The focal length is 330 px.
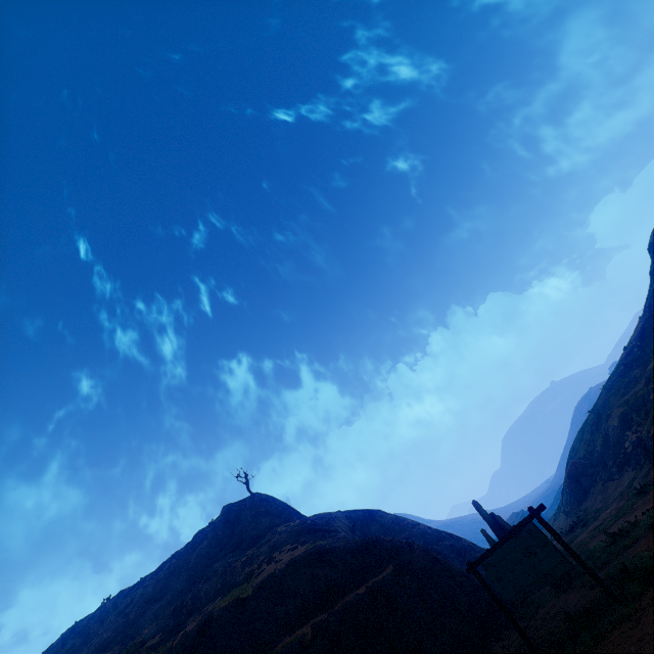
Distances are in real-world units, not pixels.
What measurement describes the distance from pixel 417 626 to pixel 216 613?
9.78 meters

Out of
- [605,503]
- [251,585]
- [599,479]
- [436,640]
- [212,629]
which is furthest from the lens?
[599,479]

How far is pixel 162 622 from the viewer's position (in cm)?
2222

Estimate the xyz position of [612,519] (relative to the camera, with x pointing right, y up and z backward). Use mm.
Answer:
(14343, -9674, -16422)

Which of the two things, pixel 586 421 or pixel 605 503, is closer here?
pixel 605 503

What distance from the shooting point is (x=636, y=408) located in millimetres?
27234

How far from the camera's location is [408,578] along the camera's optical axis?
13.8 m

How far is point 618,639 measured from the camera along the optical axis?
607 cm

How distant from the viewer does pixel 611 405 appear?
3559cm

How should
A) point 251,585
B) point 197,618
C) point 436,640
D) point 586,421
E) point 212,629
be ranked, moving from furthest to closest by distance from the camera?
1. point 586,421
2. point 197,618
3. point 251,585
4. point 212,629
5. point 436,640

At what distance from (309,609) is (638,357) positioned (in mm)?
42289

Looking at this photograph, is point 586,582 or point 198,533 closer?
point 586,582

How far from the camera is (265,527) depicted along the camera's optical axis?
3309cm

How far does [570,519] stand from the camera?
32188mm

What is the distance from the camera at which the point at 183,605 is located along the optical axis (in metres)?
22.6

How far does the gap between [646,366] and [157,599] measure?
2065 inches

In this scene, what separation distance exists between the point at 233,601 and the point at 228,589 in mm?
5885

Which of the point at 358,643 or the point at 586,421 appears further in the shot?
the point at 586,421

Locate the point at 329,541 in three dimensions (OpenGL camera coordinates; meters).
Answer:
(0.15, -12.94, -19.77)

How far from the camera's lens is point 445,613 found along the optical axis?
41.0 ft

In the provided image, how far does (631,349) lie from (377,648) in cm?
4421

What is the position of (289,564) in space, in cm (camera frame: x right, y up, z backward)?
(-187, -1191, -1639)

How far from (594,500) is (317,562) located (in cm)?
2721
